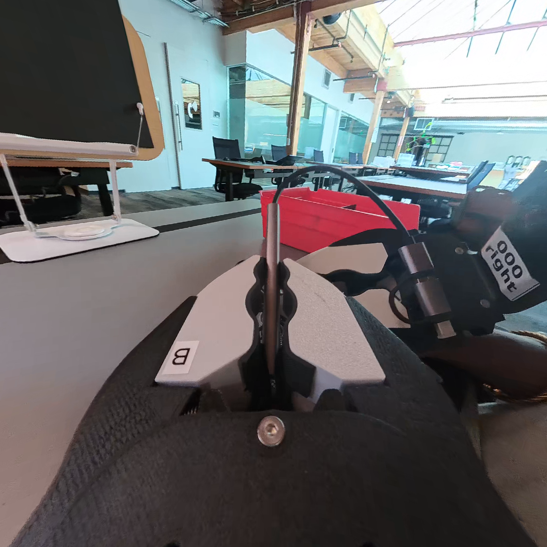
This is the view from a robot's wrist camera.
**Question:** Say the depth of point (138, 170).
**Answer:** I'd say 4.25 metres.

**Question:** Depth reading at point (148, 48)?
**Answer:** It's roughly 3.75 metres from the lens.

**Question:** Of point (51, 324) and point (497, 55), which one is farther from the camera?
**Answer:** Point (497, 55) is further.

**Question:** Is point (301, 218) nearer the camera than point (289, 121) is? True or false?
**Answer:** true

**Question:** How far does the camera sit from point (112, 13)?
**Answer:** I'd estimate 0.39 metres.

